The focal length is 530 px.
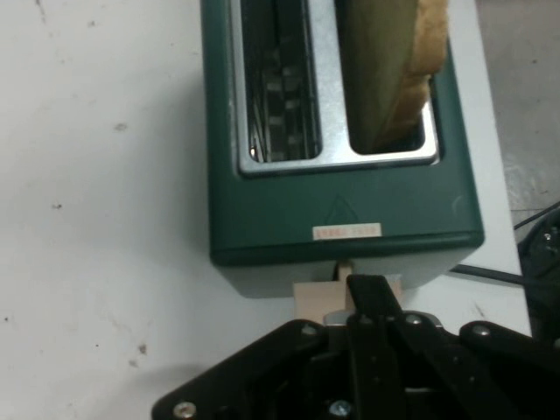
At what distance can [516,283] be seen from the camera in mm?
382

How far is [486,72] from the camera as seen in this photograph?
431mm

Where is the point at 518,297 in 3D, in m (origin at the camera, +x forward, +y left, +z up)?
(0.381, -0.170, -0.063)

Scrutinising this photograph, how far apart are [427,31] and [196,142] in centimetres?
25.2

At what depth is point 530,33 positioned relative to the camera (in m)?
1.079

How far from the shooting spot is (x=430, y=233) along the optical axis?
236mm

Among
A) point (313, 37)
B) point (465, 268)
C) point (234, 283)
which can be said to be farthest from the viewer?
point (465, 268)

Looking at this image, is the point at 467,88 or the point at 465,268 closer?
the point at 465,268

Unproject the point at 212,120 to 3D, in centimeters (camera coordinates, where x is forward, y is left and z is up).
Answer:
(25.9, 3.3, 4.4)

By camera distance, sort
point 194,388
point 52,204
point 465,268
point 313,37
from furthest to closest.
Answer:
point 52,204 > point 465,268 > point 313,37 > point 194,388

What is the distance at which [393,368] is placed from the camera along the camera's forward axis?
11.1 cm

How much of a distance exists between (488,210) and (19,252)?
1.170ft

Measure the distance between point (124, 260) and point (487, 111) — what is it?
1.001ft

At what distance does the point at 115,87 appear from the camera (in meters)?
0.445

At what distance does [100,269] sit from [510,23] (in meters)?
1.009

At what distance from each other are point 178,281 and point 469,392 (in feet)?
1.036

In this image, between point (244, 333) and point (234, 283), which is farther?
point (244, 333)

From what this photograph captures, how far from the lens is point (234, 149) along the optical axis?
0.252 m

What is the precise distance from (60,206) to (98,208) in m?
0.030

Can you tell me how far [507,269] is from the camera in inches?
15.18

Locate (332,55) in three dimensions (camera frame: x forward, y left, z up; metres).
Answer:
(0.266, -0.026, 0.077)

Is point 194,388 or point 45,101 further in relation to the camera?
point 45,101

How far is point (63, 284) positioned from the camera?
0.400 metres
